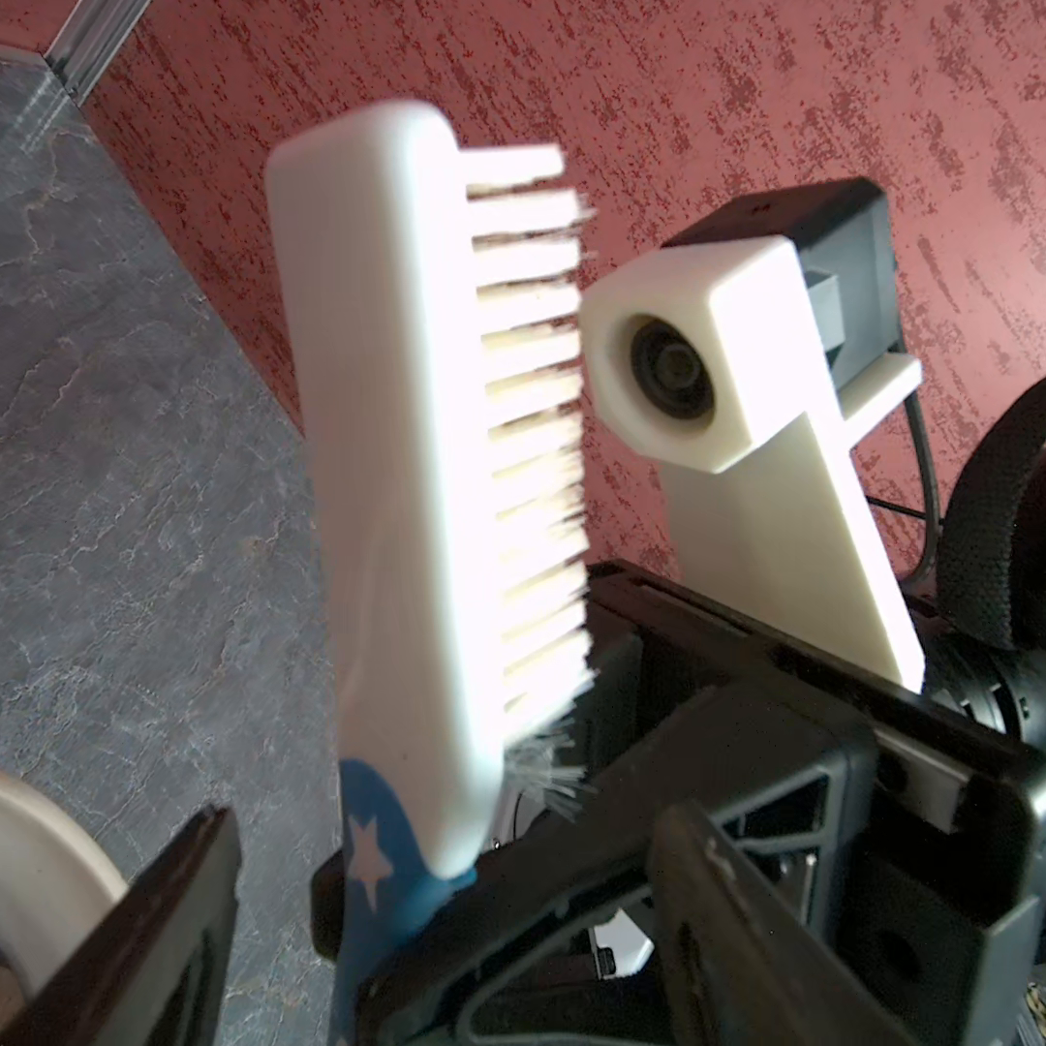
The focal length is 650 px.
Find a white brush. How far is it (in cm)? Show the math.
Pixel: (430, 259)
Edges: (418, 103), (475, 860)
Size in pixels = √((475 − 418)² + (860 − 103)²) = 759 px
True size ≈ 9.3 cm
Distance = focal length × true size ÷ size in pixels = 650 × 9.3 ÷ 759 = 8.0 cm
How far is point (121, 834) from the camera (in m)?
0.360
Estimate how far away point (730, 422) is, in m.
0.108
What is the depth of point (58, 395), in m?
0.459
